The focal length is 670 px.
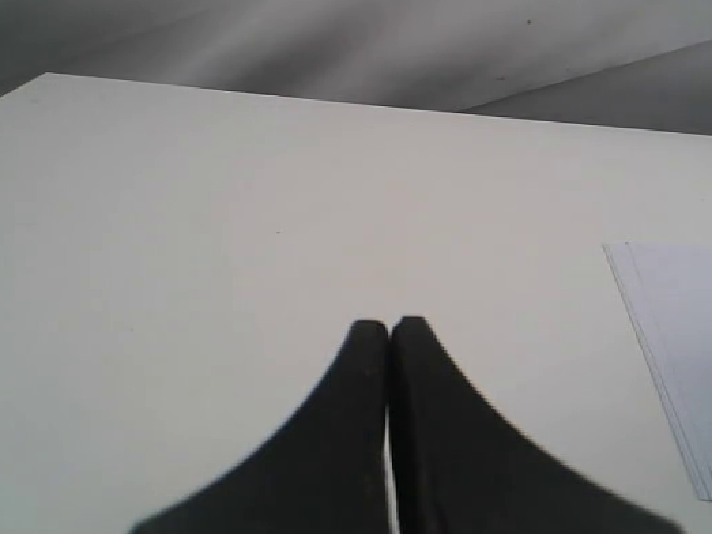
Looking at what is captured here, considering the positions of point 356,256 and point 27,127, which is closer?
point 356,256

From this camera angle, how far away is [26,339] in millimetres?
404

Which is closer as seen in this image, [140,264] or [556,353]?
[556,353]

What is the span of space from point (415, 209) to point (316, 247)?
0.09 metres

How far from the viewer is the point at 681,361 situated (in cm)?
38.9

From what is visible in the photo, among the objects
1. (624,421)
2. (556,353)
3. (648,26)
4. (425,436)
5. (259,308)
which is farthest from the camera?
(648,26)

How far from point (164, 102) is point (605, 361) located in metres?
0.51

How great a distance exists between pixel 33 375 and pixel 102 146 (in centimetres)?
29.0

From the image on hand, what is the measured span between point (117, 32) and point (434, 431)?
2.710 ft

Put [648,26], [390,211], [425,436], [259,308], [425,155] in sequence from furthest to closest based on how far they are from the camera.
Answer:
1. [648,26]
2. [425,155]
3. [390,211]
4. [259,308]
5. [425,436]

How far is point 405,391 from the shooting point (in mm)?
93

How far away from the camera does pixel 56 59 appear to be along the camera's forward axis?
825 mm

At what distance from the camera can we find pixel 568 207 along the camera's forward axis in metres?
0.53

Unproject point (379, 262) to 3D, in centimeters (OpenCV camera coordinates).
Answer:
(1.6, -0.3, 46.7)

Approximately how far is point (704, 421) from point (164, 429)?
0.28 meters

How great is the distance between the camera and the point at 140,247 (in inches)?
18.92

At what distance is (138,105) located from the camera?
0.69m

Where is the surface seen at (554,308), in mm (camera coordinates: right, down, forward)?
(127, 26, 428)

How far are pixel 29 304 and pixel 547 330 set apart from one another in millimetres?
320

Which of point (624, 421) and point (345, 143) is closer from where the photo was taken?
point (624, 421)

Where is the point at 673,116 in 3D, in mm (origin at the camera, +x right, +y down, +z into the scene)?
(375, -178, 772)

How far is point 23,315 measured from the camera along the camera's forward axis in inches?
16.55

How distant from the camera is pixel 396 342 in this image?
10.6cm
